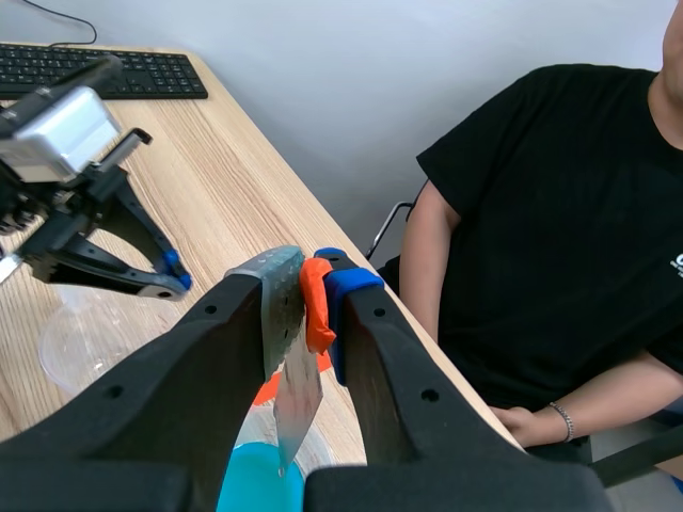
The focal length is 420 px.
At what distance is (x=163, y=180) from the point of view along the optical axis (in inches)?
21.38

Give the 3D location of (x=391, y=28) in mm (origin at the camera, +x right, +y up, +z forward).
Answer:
(76, 397, 729)

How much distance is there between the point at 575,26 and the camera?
0.708 metres

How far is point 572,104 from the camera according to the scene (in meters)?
0.586

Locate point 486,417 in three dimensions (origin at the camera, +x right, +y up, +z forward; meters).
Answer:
(0.155, -0.184, 0.467)

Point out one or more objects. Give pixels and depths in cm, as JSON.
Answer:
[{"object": "black computer keyboard", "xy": [161, 79], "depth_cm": 66.5}]

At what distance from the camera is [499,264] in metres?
0.643

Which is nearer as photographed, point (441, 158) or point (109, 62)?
point (109, 62)

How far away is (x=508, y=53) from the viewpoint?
0.746 meters

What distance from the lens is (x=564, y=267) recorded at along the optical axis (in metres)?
0.599

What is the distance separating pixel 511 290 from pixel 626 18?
1.665 ft

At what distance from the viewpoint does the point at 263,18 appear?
730mm

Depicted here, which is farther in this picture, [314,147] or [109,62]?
[314,147]

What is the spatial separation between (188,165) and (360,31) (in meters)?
0.398

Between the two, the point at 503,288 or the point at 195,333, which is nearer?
the point at 195,333

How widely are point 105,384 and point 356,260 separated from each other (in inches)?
20.07

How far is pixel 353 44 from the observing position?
751 millimetres

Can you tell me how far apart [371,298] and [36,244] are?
0.227 meters
